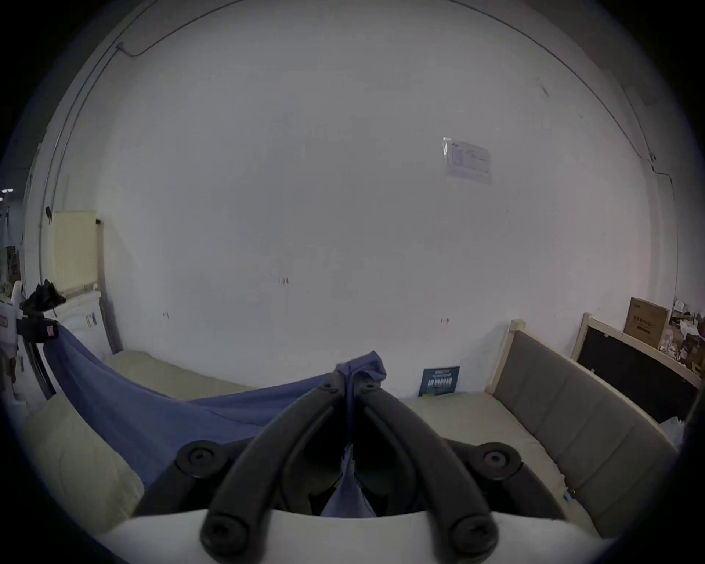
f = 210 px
depth of point [242, 258]
A. 56.1 in
B. 38.9 in
C. 18.7 in
D. 26.9 in
Answer: D.
Estimate the distance between the camera and point [324, 399].
A. 3.2 in
B. 1.9 in
Answer: A.
What's the distance from my viewpoint to point [252, 342]?
A. 46.0 in
B. 114.8 in
C. 72.7 in
D. 29.2 in
Answer: D.
Give me the direct distance from point [245, 308] to point [242, 258].
A. 27.4 in
B. 14.2 in
C. 7.4 in
Answer: C.
Please report the distance between the lens and point [289, 177].
A. 238.0 in
B. 53.1 in
C. 25.1 in
D. 112.4 in
Answer: C.
